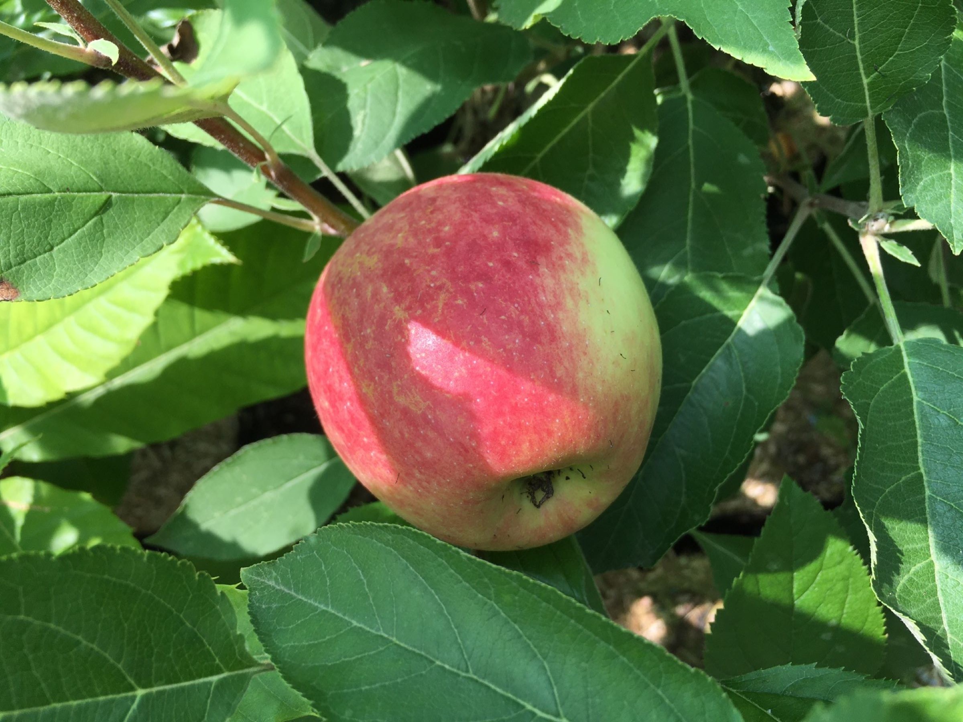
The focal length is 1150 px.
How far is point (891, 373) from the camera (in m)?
0.23
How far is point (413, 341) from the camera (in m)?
0.21
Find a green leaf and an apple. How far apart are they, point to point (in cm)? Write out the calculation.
Green leaf: at (701, 411), depth ~ 24.5 cm
Apple: at (484, 361), depth ~ 20.4 cm
Difference in the image plane ~ 4.8 cm
Depth difference = 24.5 - 20.4 = 4.1 cm
Straight-line distance = sqrt(difference in the image plane**2 + depth difference**2) = sqrt(4.8**2 + 4.1**2) = 6.3 cm
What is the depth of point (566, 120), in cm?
25.5
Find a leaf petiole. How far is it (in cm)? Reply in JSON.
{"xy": [880, 283], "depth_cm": 24.4}
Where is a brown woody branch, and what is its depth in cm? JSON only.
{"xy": [817, 197], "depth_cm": 27.2}
